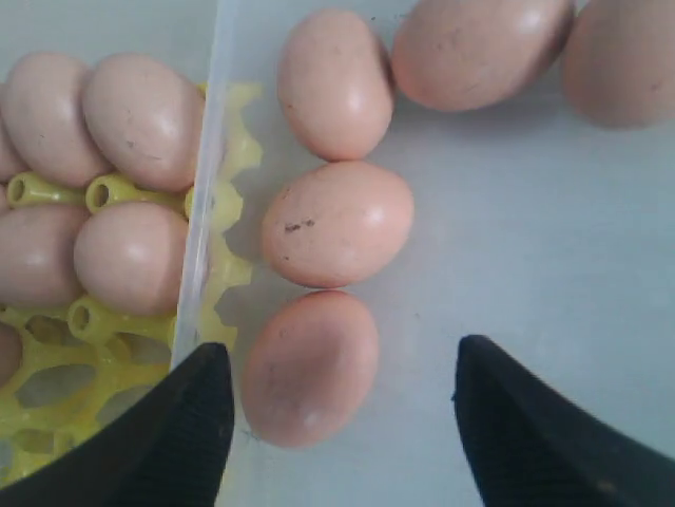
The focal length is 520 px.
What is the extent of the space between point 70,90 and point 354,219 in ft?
0.393

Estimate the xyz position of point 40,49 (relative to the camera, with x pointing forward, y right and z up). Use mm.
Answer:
(300, -169, 105)

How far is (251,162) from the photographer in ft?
0.684

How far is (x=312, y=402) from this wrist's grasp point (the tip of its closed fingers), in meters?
0.046

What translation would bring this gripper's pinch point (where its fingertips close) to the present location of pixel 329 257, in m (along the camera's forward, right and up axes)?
(0.046, -0.004, 0.026)

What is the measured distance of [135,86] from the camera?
0.585ft

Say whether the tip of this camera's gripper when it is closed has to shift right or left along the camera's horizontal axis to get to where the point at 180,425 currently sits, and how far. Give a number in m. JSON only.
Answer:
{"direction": "left", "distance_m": 0.027}

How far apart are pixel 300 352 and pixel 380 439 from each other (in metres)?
0.059

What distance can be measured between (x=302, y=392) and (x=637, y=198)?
0.124 m

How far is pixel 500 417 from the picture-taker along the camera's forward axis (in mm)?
92

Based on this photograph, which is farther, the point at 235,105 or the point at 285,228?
the point at 235,105

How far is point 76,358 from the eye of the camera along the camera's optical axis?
0.723 ft

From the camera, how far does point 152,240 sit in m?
0.178

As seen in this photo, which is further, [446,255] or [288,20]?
[288,20]

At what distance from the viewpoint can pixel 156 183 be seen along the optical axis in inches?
7.75

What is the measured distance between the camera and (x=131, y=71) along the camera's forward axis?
0.180 metres

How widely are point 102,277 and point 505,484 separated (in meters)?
0.141

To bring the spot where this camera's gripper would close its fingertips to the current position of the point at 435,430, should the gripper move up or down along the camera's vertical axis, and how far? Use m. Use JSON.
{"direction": "down", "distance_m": 0.038}

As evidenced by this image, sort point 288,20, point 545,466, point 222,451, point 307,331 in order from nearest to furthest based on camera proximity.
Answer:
point 545,466
point 222,451
point 307,331
point 288,20

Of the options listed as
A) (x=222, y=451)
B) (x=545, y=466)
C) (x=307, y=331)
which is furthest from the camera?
(x=307, y=331)

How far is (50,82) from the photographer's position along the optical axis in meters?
0.193

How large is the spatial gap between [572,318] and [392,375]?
66 mm

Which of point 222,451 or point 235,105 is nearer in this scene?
point 222,451

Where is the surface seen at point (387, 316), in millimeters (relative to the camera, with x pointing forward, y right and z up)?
(199, 20, -32)

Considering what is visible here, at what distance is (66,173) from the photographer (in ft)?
0.666

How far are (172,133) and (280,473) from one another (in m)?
0.141

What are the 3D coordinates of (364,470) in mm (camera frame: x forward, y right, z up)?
(198, 11, -90)
